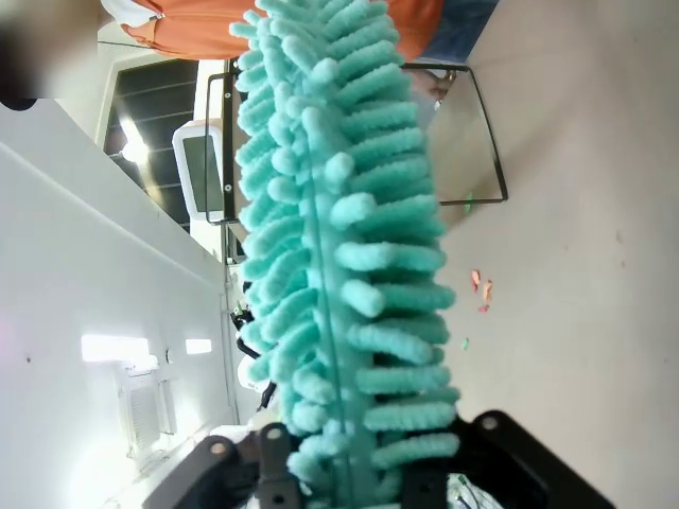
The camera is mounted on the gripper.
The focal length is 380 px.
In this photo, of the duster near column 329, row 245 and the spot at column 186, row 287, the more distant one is the spot at column 186, row 287.
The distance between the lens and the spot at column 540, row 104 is 0.34 m.
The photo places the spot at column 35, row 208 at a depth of 1.69 m.
